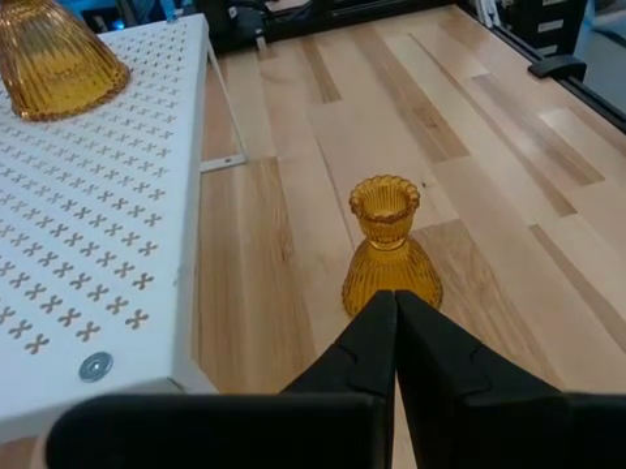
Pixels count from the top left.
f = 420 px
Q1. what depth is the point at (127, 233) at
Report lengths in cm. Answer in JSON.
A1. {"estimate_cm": 17.6}

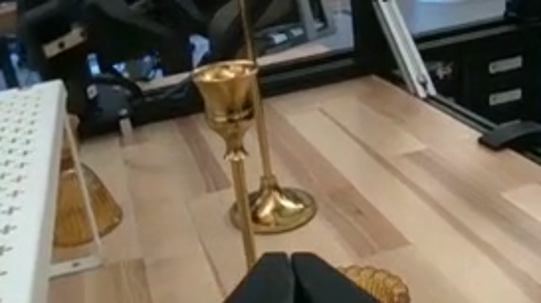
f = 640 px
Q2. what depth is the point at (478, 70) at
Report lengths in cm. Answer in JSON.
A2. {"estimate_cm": 86.5}

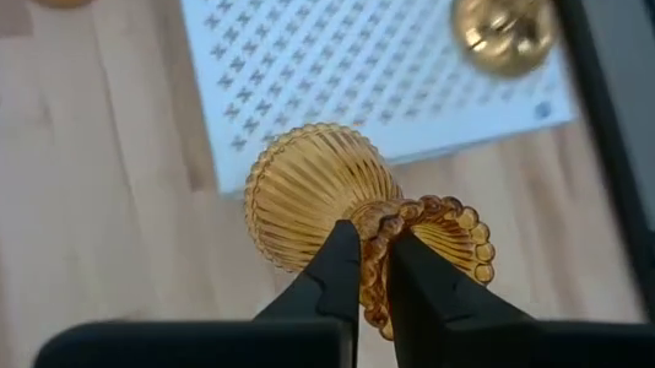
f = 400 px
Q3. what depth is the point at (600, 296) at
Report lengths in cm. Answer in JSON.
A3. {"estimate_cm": 38.9}

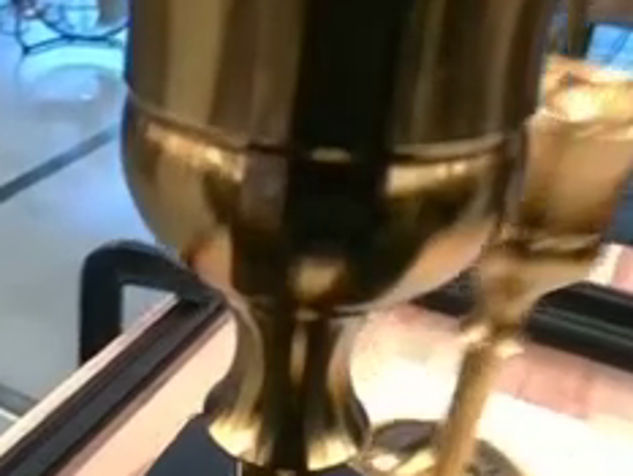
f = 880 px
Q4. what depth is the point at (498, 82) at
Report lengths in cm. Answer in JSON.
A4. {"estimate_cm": 7.1}

